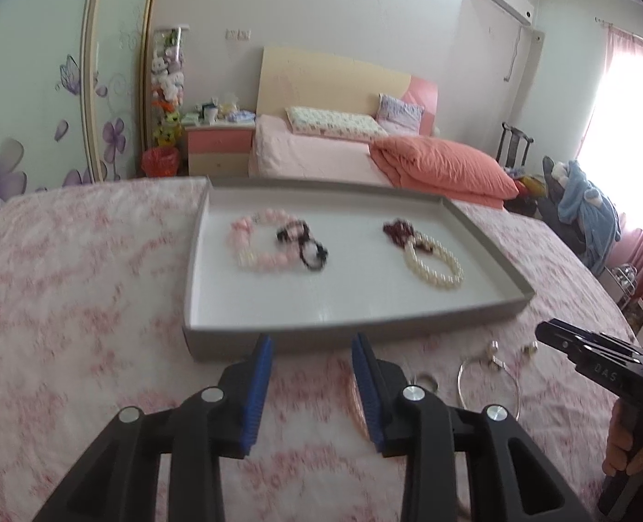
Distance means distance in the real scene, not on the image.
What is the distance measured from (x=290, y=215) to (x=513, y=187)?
146.6 cm

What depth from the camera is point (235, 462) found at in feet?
0.395

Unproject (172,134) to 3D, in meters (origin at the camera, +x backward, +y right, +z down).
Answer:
(-1.654, -1.032, -0.900)

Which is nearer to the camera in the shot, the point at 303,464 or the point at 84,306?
the point at 303,464

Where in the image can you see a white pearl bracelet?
[434, 262]

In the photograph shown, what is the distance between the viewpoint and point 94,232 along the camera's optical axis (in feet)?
0.781

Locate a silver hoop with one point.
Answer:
(489, 382)

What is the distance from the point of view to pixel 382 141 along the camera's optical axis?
141.9 centimetres

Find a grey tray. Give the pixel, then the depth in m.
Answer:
[485, 244], 0.319 m

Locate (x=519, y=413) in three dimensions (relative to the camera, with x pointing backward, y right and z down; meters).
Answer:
(-0.167, 0.167, 0.124)

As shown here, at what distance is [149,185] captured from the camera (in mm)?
332

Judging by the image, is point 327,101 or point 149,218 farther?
point 327,101

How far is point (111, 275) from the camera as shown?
20.0 cm

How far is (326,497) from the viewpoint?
0.373ft

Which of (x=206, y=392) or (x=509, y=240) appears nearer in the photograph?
(x=206, y=392)

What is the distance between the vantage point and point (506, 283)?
283 mm

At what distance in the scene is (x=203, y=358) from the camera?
164mm

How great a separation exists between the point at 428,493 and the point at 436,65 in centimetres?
279.4

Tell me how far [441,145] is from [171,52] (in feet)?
5.806

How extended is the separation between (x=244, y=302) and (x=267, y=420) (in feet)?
0.306

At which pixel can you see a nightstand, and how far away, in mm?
(217, 147), 1704 mm

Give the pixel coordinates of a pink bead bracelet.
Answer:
(249, 248)

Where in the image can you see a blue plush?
(586, 202)
